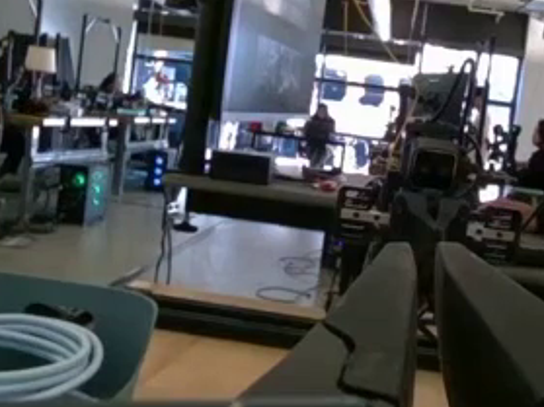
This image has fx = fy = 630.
[request] I need to know if the spot at pixel [43, 154] is closer than 3 m to the camera.
[reply] Nope.
[request] Where along the depth axis is the spot at pixel [211, 86], counting from the camera? (in metres)
[reply] 1.143 m.
[request] How far back from the lens is the spot at pixel [227, 193]? (in metres)
[reply] 1.154 m.
[request] what depth is the spot at pixel [291, 205] at
(in metres)
[reply] 1.124 m.
